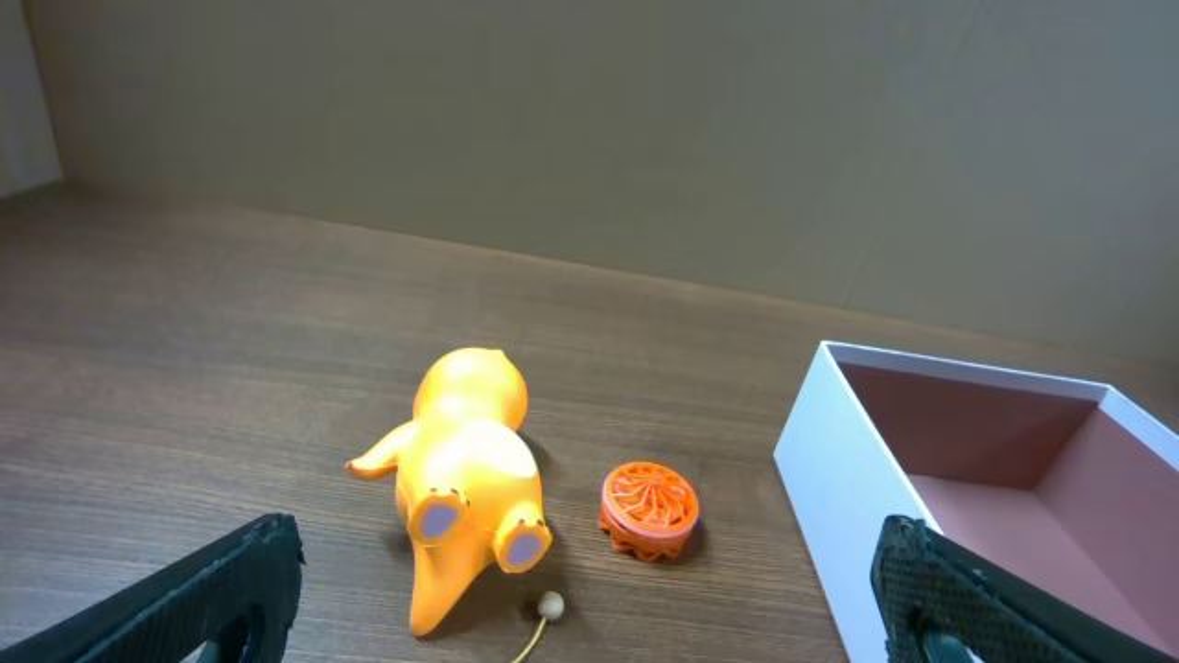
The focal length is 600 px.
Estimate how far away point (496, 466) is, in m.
0.253
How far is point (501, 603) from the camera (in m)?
0.273
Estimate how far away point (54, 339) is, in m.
0.379
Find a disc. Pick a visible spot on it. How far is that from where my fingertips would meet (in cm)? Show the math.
Where the fingertips would meet: pixel (584, 544), depth: about 9.5 cm
Disc: pixel (649, 511), depth: about 30.7 cm
Ahead = object depth - fingertip depth = 30.7 - 9.5 = 21.2 cm
Right of the fingertips: about 3.1 cm
Down from the fingertips: about 5.8 cm
Distance = sqrt(ahead^2 + right^2 + down^2) = sqrt(21.2^2 + 3.1^2 + 5.8^2) = 22.2 cm
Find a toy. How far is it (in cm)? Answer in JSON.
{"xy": [468, 481], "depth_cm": 24.3}
